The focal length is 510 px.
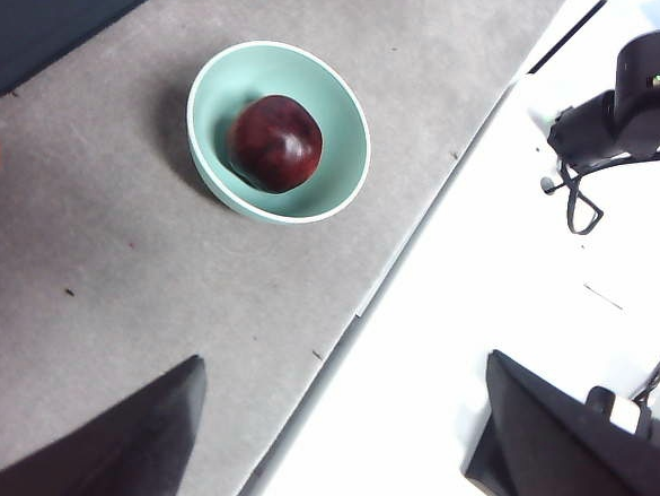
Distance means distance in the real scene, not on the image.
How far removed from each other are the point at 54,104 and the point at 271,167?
0.136 meters

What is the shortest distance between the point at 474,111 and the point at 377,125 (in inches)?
4.38

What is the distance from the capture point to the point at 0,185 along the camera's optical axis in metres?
0.298

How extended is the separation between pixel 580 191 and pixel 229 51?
372 millimetres

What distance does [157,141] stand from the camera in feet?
1.125

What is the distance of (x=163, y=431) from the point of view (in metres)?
0.100

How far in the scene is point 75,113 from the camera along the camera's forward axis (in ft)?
1.062

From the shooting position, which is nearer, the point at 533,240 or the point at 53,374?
the point at 53,374

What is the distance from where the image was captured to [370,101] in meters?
0.426

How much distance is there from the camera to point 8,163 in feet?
0.992

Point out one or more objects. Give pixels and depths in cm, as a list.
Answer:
- bowl (346, 188): 34.4 cm
- plum (274, 142): 31.6 cm

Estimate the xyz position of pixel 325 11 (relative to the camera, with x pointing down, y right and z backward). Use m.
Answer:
(-0.196, -0.004, -0.425)

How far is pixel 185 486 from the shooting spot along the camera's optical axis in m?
0.306

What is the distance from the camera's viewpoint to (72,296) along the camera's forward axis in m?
0.302

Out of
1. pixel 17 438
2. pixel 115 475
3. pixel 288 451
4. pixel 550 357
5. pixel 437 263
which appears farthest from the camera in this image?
pixel 550 357

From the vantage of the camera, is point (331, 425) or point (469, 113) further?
point (469, 113)

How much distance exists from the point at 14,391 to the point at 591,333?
45.9 centimetres

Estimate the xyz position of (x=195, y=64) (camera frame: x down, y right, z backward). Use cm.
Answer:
(-13.0, -9.5, -36.7)
